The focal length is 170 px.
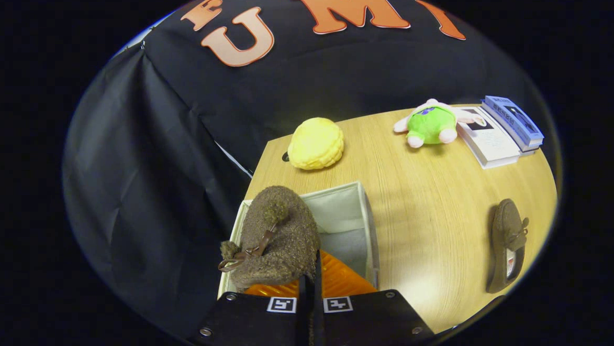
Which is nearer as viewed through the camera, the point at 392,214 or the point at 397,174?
the point at 392,214

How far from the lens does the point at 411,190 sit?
1.080 ft

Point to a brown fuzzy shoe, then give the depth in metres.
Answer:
(277,237), 0.125 metres

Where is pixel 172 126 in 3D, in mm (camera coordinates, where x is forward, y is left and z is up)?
(625, 661, 275)

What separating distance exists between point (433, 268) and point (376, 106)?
657 millimetres

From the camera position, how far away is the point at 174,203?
620 mm

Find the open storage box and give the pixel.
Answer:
(371, 237)

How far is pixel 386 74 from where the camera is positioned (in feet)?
1.602

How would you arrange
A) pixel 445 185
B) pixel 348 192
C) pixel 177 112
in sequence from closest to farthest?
1. pixel 348 192
2. pixel 445 185
3. pixel 177 112

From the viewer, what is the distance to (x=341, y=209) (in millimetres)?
247

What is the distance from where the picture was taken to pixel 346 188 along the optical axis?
21.7 centimetres

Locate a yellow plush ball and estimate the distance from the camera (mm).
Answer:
(316, 142), 424 mm

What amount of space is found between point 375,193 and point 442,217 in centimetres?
16.9

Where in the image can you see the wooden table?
(431, 195)

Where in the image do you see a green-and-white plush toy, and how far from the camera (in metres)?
[431,125], 0.301 metres

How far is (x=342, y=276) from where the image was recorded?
3.57 inches

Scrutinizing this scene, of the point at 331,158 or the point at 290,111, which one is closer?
the point at 331,158

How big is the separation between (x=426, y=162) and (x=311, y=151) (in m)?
0.295

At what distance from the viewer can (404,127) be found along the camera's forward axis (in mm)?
418

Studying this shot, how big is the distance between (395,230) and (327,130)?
1.041 feet

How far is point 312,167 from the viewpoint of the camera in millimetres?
451

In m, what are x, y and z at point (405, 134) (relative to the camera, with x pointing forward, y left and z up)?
(0.437, -0.289, 0.134)
